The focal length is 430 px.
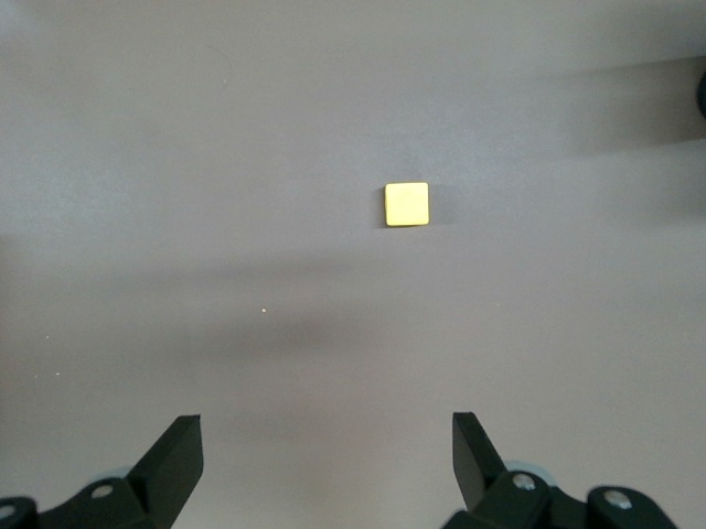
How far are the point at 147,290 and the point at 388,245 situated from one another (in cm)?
33.6

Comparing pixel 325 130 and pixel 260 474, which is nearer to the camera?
pixel 325 130

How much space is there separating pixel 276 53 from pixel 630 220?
49.8 cm

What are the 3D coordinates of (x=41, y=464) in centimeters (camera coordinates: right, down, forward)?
(-46.5, 29.4, 62.6)

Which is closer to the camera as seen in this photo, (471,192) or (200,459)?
(200,459)

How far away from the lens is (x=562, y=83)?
20.58 inches

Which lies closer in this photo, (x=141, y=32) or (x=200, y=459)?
(x=200, y=459)

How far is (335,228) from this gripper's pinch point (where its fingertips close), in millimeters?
412

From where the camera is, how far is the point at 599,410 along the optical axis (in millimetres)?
578

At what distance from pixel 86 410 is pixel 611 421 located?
74.0cm

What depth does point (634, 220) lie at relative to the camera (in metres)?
0.541

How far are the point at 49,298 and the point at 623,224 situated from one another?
2.557 feet

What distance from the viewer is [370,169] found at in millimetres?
548

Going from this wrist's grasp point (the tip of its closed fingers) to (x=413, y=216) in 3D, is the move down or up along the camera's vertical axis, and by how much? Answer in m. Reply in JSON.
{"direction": "up", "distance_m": 0.118}

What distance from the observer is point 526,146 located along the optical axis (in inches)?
21.06

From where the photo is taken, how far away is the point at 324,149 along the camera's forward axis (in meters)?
0.547

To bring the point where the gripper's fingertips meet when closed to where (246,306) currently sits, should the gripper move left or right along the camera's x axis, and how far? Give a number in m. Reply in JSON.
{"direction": "left", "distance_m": 0.138}

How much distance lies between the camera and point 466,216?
0.551 metres

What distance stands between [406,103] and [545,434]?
1.588 feet

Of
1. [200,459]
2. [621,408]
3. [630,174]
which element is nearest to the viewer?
[200,459]

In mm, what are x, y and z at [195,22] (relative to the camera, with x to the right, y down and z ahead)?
(-202, -307, 533)

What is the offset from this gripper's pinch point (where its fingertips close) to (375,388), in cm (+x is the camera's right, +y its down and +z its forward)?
(3.8, 10.9, 42.4)

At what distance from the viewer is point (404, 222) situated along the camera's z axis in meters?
0.506

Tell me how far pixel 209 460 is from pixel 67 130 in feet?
1.615

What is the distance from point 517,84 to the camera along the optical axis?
0.525 metres

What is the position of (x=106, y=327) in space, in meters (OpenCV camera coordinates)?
(-0.349, 0.086, 0.593)

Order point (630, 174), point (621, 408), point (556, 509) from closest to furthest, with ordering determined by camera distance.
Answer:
point (556, 509)
point (630, 174)
point (621, 408)
